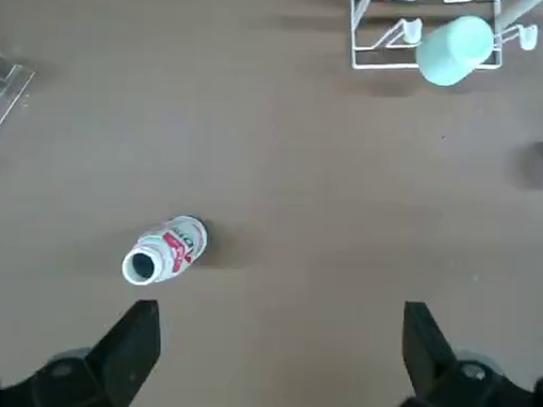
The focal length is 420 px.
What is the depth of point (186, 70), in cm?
61.4
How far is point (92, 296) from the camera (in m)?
0.605
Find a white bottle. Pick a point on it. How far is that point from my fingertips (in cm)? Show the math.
Where the fingertips would meet: at (284, 307), depth ≈ 15.6 cm
White bottle: at (167, 249), depth ≈ 45.4 cm
Ahead = object depth - fingertip depth = 45.4 - 15.6 = 29.8 cm
Right of the fingertips ≈ -14.3 cm
Down from the fingertips ≈ 3.4 cm
Straight-line distance = √(ahead² + right² + down²) = √(29.8² + (-14.3)² + 3.4²) = 33.2 cm
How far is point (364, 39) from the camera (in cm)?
62.9
